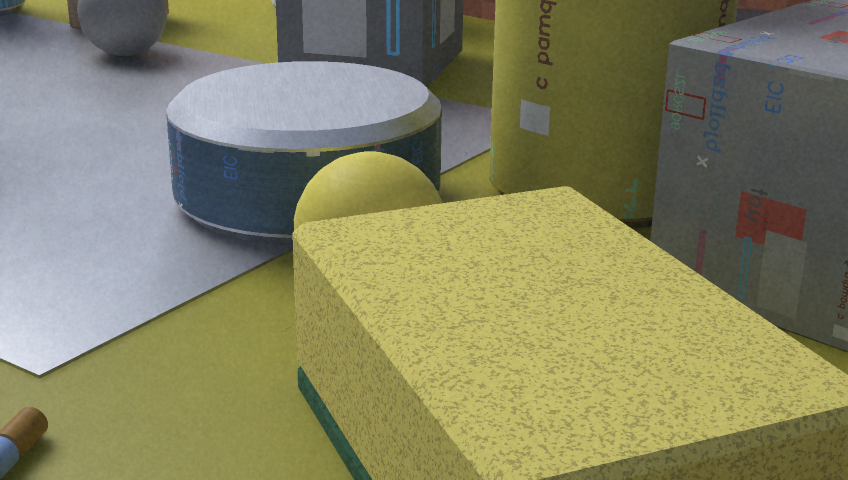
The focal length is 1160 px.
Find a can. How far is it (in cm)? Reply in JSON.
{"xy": [287, 137], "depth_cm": 32.5}
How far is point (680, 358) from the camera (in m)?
0.198
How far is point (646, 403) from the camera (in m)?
0.184
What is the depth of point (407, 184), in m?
0.289
